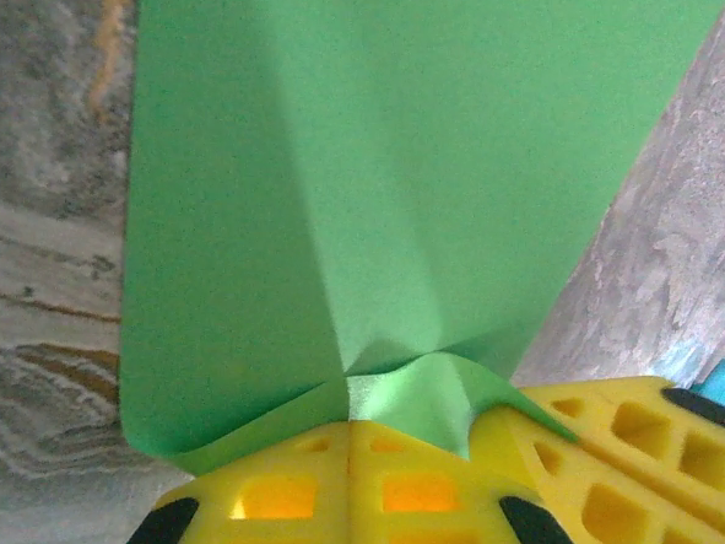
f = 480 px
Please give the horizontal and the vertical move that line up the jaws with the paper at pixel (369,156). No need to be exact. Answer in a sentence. I'd say 0.00 metres to the right and 0.06 metres up.
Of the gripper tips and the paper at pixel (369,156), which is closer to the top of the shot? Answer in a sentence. The paper at pixel (369,156) is nearer the top of the shot than the gripper tips.
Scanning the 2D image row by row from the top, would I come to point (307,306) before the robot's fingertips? Yes.
